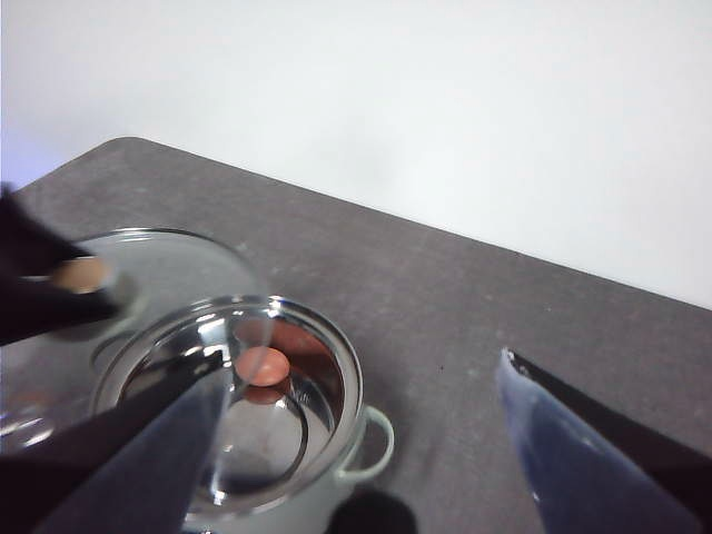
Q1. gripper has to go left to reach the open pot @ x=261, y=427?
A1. Yes

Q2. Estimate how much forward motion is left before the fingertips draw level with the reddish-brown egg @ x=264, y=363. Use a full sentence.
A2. For the fingertips to be even with the reddish-brown egg @ x=264, y=363, the arm must advance 36.4 centimeters.

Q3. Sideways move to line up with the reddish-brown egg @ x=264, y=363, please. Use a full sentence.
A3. Compared with the fingertips, the reddish-brown egg @ x=264, y=363 sits off to the side by 11.1 centimeters left.

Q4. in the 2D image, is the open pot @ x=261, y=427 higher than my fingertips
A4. No.

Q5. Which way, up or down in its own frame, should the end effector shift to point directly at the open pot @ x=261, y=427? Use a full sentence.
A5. In the gripper's frame, pointing straight at the open pot @ x=261, y=427 requires the gripper to move down.

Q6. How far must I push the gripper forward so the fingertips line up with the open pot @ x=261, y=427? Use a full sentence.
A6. In the pointing direction, the distance still to close between the jaws and the open pot @ x=261, y=427 is 31.9 centimeters.

